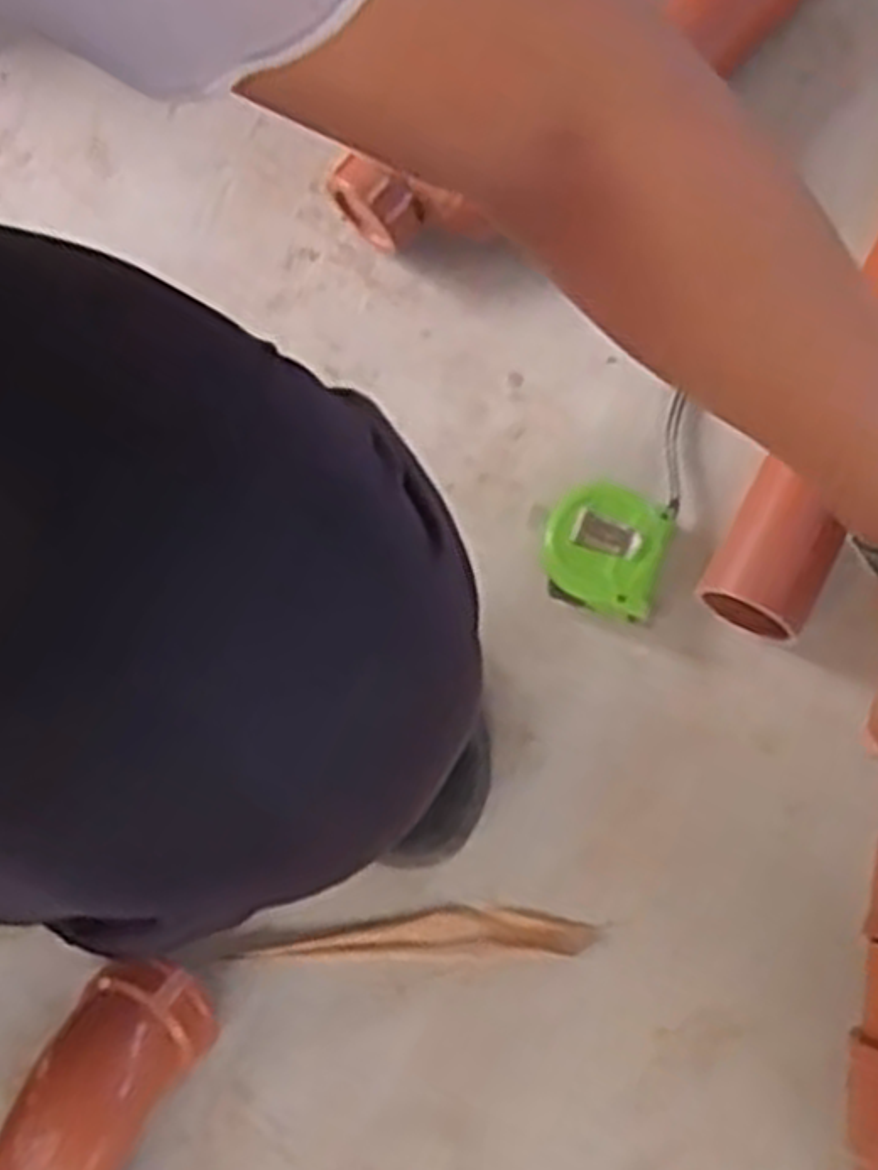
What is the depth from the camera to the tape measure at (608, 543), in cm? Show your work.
Edges: (622, 485), (585, 610)
Actual span across the view: about 6.8 cm
Span in the image = sqrt((622 - 585)^2 + (610 - 485)^2) = 130 px
Focal length: about 1310 px
Distance from the camera = focal length * actual span / span in the image = 1310 * 6.8 / 130 = 68.5 cm
